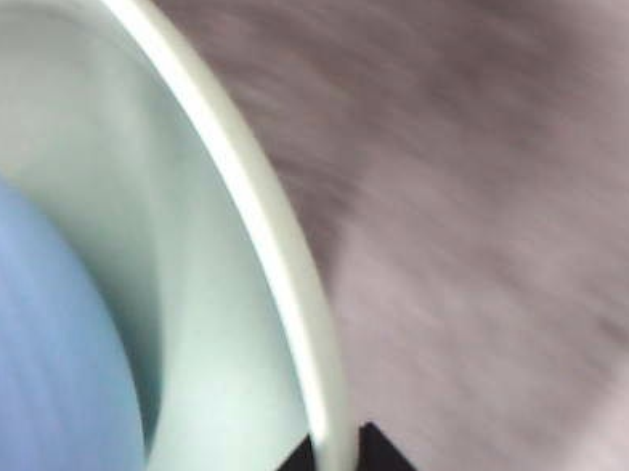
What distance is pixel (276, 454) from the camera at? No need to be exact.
Along the camera's viewing axis, pixel (276, 454) is 0.13 meters out.

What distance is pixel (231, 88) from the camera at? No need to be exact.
Along the camera's viewing axis, pixel (231, 88) is 0.18 meters out.

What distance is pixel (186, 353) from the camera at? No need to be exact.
Along the camera's viewing axis, pixel (186, 353) is 0.14 meters out.

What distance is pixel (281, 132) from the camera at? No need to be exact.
Along the camera's viewing axis, pixel (281, 132) is 0.18 meters out.

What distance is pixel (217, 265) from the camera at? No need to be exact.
Along the camera's viewing axis, pixel (217, 265) is 0.13 meters out.

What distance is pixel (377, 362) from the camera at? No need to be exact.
Along the camera's viewing axis, pixel (377, 362) is 0.17 meters out.

